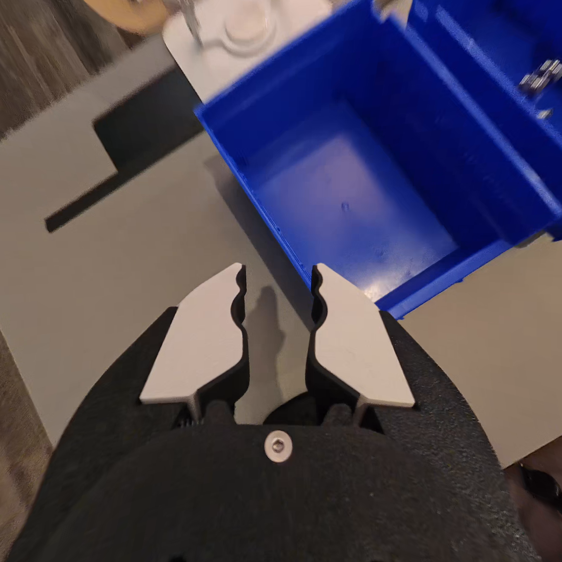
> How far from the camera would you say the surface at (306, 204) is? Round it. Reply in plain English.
In camera coordinates, the surface at (306, 204) has a depth of 0.33 metres.
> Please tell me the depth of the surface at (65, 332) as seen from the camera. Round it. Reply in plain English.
Seen from the camera, the surface at (65, 332) lies at a depth of 0.34 metres.
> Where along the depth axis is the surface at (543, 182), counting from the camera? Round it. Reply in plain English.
From the look of it, the surface at (543, 182) is 0.24 metres from the camera.
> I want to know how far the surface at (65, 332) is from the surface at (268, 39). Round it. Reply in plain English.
Taking depth into account, the surface at (65, 332) and the surface at (268, 39) are 0.51 metres apart.
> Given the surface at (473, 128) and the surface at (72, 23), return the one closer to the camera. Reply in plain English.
Comparing the surface at (473, 128) with the surface at (72, 23), the nearer to the camera is the surface at (473, 128).
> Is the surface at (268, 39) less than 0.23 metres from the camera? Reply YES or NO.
NO
